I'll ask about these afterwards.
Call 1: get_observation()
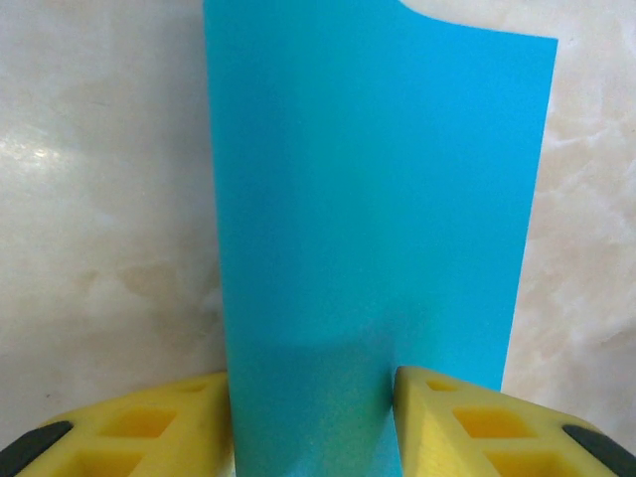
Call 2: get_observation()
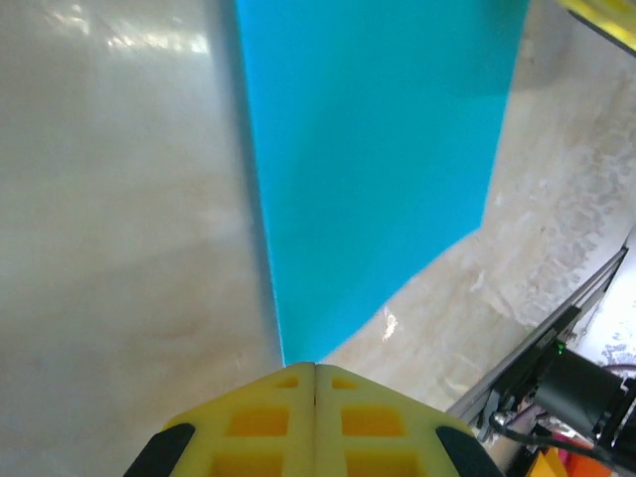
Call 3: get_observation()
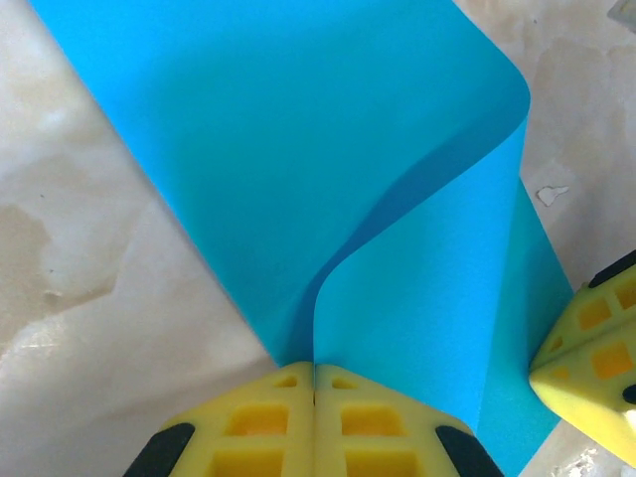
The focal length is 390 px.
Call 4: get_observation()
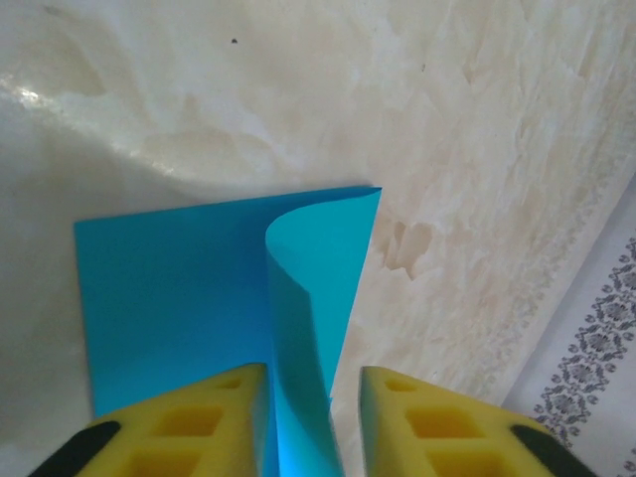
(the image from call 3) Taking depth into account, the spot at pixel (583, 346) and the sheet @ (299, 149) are 10 cm apart.
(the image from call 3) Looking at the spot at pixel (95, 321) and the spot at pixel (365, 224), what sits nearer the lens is the spot at pixel (95, 321).
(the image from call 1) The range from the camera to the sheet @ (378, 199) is 8 cm.
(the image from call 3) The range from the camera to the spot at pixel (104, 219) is 8 cm.
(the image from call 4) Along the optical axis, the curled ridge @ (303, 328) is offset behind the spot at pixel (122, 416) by 2 cm.
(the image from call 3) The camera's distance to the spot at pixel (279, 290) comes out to 9 cm.
